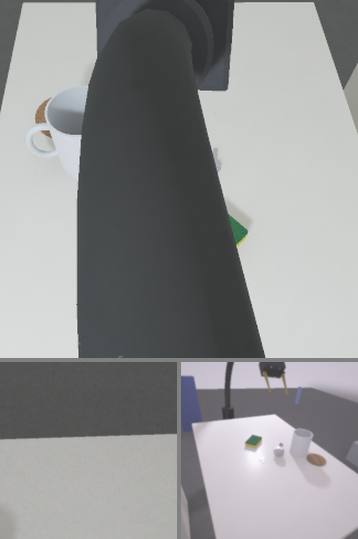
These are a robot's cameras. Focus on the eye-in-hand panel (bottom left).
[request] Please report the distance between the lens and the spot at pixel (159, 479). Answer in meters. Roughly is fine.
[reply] It's about 0.58 meters away.
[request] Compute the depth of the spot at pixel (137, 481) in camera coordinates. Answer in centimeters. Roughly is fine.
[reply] It's about 57 centimeters away.
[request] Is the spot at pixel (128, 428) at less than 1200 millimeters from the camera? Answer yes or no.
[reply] no
